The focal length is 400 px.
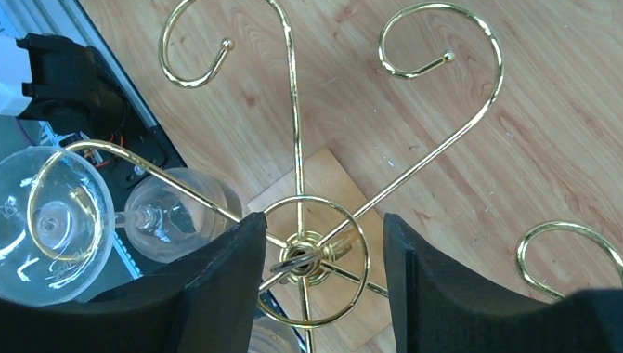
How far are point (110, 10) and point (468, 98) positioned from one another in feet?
1.64

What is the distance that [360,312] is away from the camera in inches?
18.68

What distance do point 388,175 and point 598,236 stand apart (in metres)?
0.25

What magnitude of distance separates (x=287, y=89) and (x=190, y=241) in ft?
0.92

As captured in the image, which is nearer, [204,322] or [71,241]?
[204,322]

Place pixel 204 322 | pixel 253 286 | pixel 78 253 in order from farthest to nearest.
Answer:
pixel 78 253
pixel 253 286
pixel 204 322

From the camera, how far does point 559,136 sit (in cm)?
46.8

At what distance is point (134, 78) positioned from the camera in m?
0.55

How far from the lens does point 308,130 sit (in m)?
0.51

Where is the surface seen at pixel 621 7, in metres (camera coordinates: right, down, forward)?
(0.397, -0.216, 0.476)

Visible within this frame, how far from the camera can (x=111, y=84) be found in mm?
531

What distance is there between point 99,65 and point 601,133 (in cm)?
65.4

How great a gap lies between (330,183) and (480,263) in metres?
0.20

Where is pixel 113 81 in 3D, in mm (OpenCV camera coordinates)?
(-258, -125, 538)

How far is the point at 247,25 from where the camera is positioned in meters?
0.54

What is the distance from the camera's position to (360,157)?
1.632 feet

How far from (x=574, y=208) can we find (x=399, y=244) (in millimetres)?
453

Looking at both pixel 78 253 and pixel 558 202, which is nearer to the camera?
pixel 78 253

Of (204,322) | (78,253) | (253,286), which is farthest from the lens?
(78,253)

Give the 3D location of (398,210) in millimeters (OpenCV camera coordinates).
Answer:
(108, 41, 483)

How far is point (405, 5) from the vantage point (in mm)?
514

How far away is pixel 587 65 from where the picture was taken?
0.47 metres

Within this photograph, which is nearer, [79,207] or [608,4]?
[79,207]
